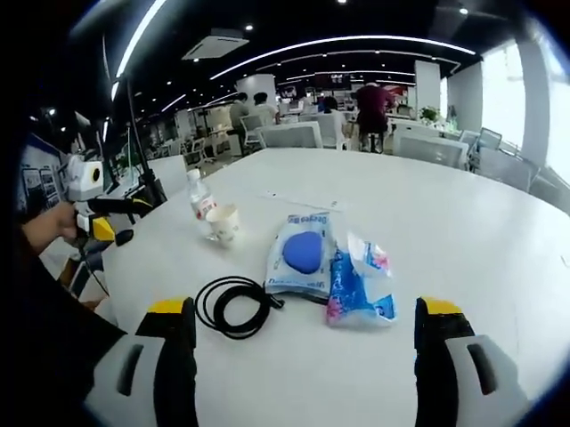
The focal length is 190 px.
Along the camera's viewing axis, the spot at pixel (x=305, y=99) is 3550 millimeters out.
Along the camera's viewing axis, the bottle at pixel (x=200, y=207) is 389 millimeters out.
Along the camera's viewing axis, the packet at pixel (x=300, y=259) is 353 millimeters out.
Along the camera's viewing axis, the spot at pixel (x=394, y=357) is 187 millimeters out.
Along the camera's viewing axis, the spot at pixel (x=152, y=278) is 337 millimeters out.
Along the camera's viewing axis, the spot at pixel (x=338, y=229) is 440 millimeters out.
